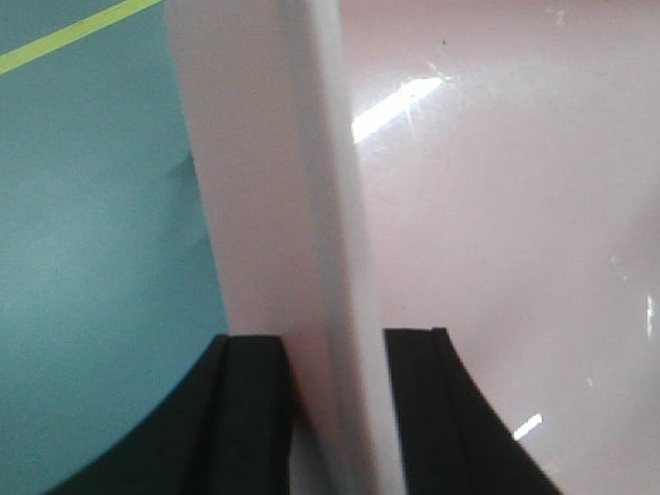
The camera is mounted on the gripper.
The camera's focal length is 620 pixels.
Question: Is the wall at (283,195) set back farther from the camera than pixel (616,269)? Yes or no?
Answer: no

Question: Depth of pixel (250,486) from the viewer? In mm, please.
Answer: 79 millimetres

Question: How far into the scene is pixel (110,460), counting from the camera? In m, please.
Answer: 0.077 metres

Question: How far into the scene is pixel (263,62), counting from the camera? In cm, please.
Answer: 10.5 centimetres

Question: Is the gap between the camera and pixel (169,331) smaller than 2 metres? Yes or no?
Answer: yes

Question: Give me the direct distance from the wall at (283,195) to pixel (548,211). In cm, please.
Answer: 16.4 centimetres

